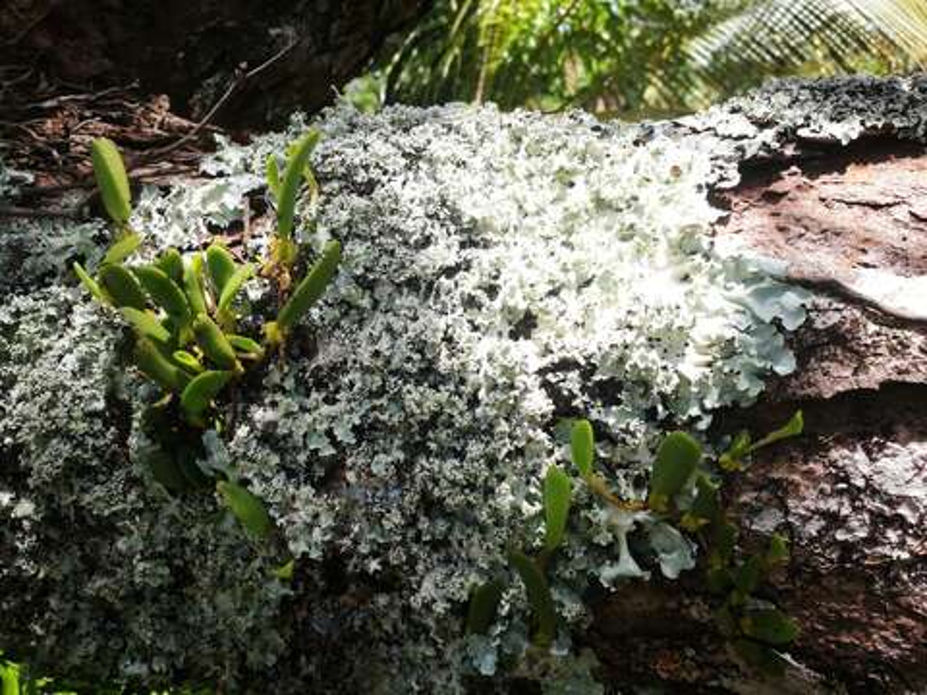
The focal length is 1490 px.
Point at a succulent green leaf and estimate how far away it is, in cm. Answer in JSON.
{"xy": [292, 184], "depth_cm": 42.3}
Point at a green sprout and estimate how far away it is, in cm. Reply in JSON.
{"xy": [197, 325], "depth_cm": 40.8}
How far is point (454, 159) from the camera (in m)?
0.46
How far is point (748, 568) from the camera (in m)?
0.39
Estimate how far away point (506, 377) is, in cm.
41.2
